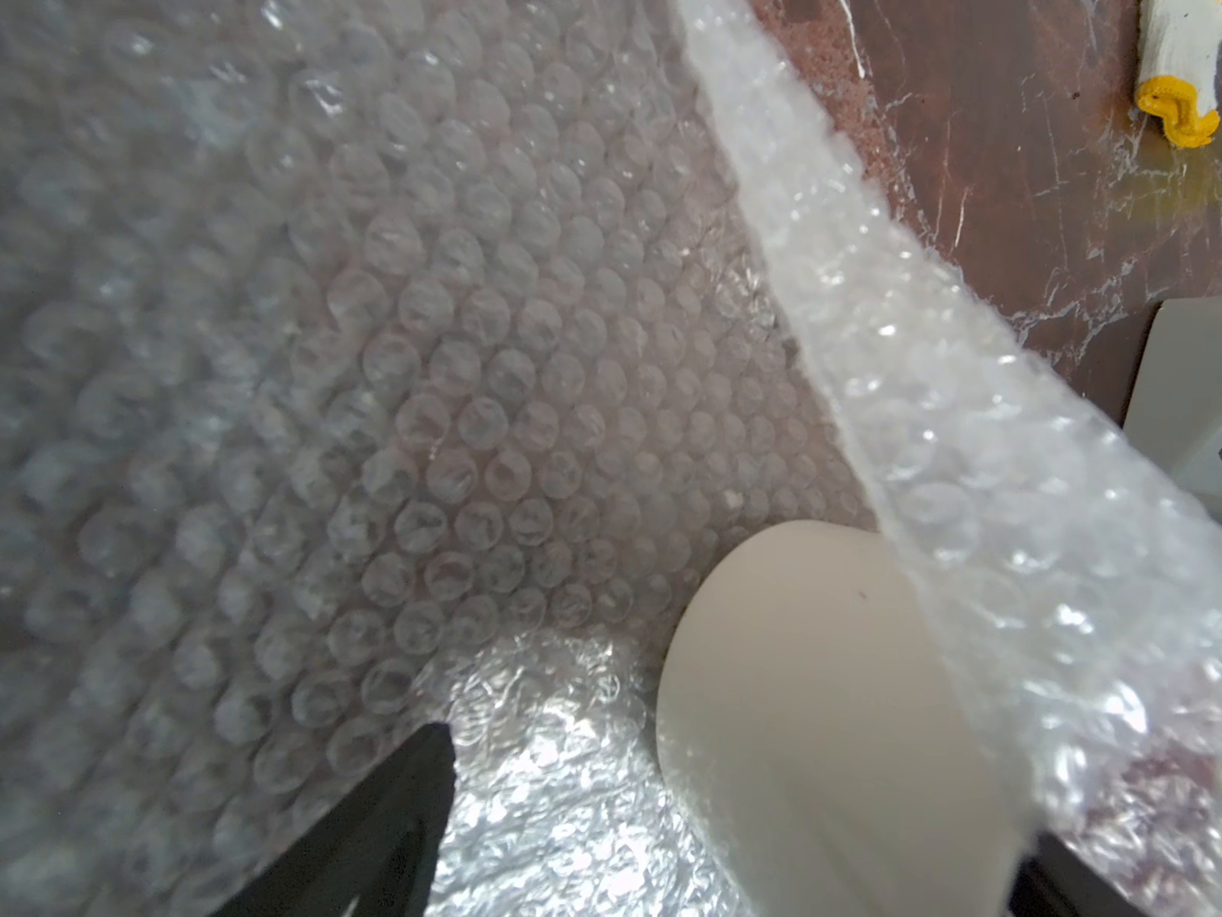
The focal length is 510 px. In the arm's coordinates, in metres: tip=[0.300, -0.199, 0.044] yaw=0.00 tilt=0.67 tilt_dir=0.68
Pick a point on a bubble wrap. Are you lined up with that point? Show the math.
Bubble wrap: at (386, 406)
Where the gripper would land if lowered vertically: (604, 674)
Error right in the image ~ -0.044 m
Error up in the image ~ 0.060 m
Image right, in the arm's axes = (cos(yaw), sin(yaw)) = (cos(0.00), sin(0.00)) = (1.000, 0.000)
Image up, in the arm's axes = (-sin(yaw), cos(yaw)) = (0.000, 1.000)
Move = error right * image right + error up * image up = -0.044 * (1.000, 0.000) + 0.060 * (0.000, 1.000) = (-0.044, 0.060) m
Target = tip + move = (0.300, -0.199) + (-0.044, 0.060) = (0.256, -0.139) m
Distance to move = sqrt((-0.044)**2 + 0.060**2) = 0.074 m
Lined up (within 0.02 m)? 0.074 >= 0.02, so no
